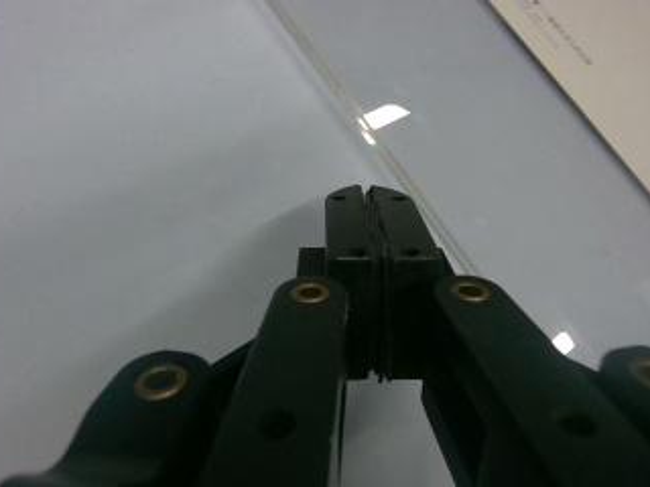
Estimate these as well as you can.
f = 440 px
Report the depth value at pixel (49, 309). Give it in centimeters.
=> 9.1 centimeters.
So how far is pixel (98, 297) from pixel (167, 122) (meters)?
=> 0.046 meters.
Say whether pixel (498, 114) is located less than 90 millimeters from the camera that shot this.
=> No.
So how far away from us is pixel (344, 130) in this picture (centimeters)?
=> 12.0 centimeters.
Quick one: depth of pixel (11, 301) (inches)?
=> 3.6 inches.
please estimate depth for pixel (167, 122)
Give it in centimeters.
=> 11.1 centimeters.
